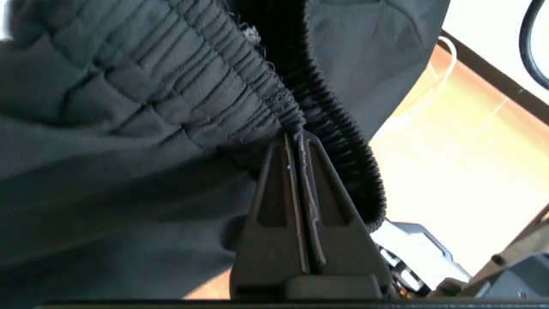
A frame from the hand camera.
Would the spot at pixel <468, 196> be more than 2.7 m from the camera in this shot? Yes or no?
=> no
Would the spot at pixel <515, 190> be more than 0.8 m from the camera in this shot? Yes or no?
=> yes
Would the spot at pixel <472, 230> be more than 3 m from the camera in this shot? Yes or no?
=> no
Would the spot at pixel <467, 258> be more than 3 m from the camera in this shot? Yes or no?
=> no
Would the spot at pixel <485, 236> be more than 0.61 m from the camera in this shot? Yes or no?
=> yes
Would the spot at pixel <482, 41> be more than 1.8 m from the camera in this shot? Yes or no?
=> no
